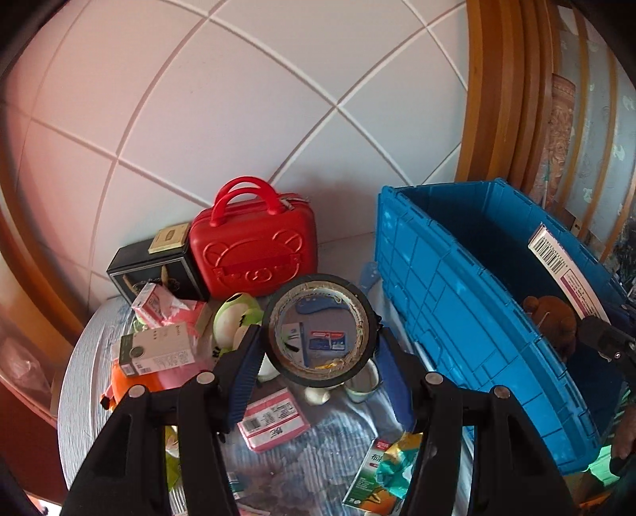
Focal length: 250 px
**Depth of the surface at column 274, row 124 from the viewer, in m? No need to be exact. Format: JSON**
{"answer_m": 0.53}

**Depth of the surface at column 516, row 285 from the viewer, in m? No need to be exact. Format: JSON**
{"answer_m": 0.51}

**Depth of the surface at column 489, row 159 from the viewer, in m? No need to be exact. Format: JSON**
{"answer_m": 0.64}

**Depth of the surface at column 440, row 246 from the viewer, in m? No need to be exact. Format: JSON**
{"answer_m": 0.32}

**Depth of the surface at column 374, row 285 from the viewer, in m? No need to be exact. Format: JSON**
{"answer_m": 0.66}

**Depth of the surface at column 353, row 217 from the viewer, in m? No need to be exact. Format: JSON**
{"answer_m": 0.79}

